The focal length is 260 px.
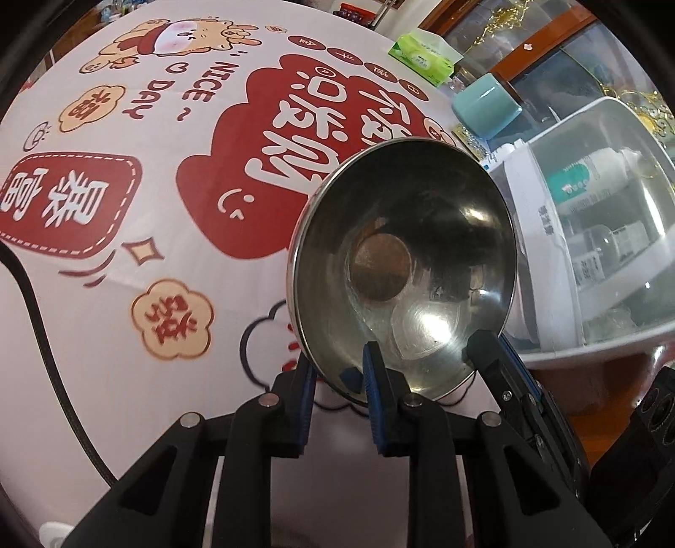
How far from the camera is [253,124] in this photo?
195mm

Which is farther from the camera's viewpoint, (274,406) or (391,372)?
(391,372)

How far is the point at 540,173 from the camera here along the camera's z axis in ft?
0.605

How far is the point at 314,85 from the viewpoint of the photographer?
24.4cm

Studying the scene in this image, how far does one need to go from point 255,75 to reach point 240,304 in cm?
26.2

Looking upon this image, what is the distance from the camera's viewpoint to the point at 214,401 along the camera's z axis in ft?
0.446

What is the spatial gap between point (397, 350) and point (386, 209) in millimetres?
77

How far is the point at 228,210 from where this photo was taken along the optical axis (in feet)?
0.555

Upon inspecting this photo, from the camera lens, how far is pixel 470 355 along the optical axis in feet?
0.408

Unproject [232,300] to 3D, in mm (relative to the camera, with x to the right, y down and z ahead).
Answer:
(-66, 9, 157)

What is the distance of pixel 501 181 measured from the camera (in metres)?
0.245

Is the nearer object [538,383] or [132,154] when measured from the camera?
[538,383]

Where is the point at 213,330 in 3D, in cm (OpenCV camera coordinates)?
(-7.6, 2.7, 14.7)

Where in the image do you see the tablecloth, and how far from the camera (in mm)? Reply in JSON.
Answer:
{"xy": [177, 236], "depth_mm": 149}

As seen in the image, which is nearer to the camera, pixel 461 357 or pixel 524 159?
pixel 461 357

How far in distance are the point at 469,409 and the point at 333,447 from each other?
0.493 ft

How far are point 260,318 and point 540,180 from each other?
286 millimetres

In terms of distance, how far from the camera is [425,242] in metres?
0.141
